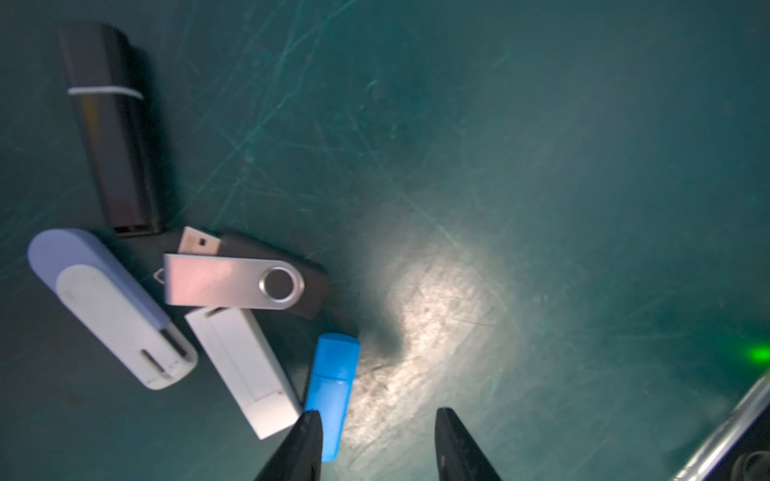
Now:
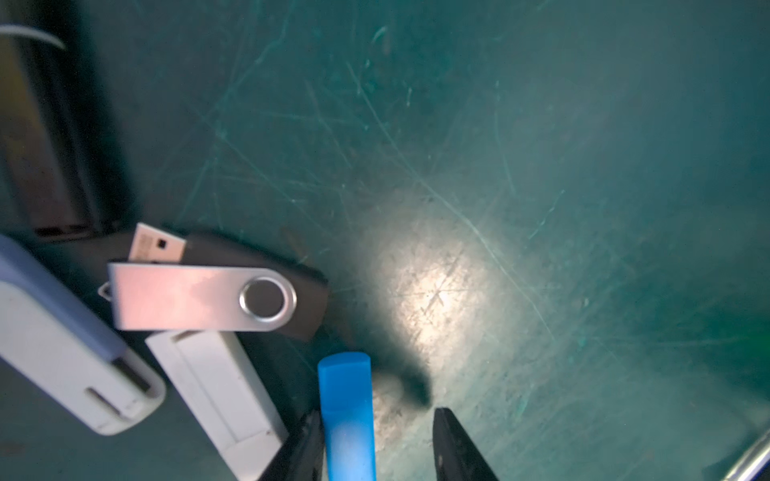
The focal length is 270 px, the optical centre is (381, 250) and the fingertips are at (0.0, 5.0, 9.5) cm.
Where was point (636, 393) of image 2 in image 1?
[595, 381]
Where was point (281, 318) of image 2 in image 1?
[291, 300]
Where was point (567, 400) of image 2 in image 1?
[532, 384]
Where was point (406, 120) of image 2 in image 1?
[390, 149]
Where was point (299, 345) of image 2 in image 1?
[303, 324]
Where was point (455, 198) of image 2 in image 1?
[431, 209]
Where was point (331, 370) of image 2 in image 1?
[328, 347]
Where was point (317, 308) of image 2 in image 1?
[320, 293]
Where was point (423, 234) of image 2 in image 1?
[405, 238]
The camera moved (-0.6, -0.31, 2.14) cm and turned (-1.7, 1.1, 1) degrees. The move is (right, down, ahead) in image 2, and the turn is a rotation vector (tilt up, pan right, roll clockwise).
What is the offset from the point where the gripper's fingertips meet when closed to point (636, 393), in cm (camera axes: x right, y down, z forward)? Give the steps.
Match in image 1: (595, 381)
Lens distortion: small
With the camera's turn undone = (595, 381) rotated by (1.7, -1.1, -1) degrees = (586, 366)
Parallax in x = 586 - 636 = -50 px
Pixels from centre = 586 - 381 = 205 px
Depth = (focal length × move right - pixels from centre × move ahead) / parallax = (270 × (-0.6) - 205 × 2.14) / (-50) = (-162 - 438.7) / (-50) = -600.7 / (-50) = 12.0 cm
Right of the camera ≈ 11.4 cm
Down from the camera ≈ 5.9 cm
Offset = (right, down, depth) - fingertips = (11.4, 5.9, 12.0) - (0.0, 5.0, 9.5) = (11.4, 0.9, 2.5) cm
Between the fingers? no
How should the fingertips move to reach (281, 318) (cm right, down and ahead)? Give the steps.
Match in image 1: (291, 300)
Lens distortion: small
With the camera's turn undone = (291, 300) rotated by (1.7, -1.1, -1) degrees = (287, 294)
Parallax in y = 294 - 318 = -24 px
Pixels from centre = 294 - 250 = 44 px
Depth = (focal length × move down - pixels from centre × move ahead) / parallax = (270 × (-0.31) - 44 × 2.14) / (-24) = (-83.7 - 94.16) / (-24) = -177.86 / (-24) = 7.4 cm
Right of the camera ≈ -2.7 cm
Down from the camera ≈ 1.7 cm
Offset = (right, down, depth) - fingertips = (-2.7, 1.7, 7.4) - (0.0, 5.0, 9.5) = (-2.7, -3.3, -2.1) cm
Between the fingers? no
